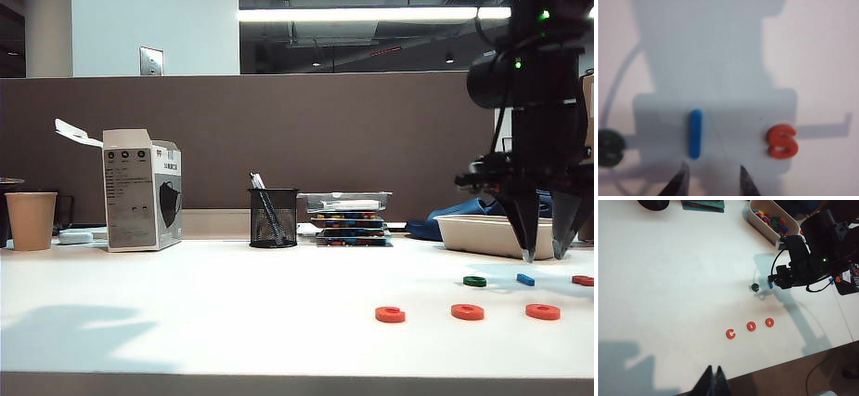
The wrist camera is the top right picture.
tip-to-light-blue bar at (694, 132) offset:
0.015 m left, 0.000 m up, 0.027 m forward
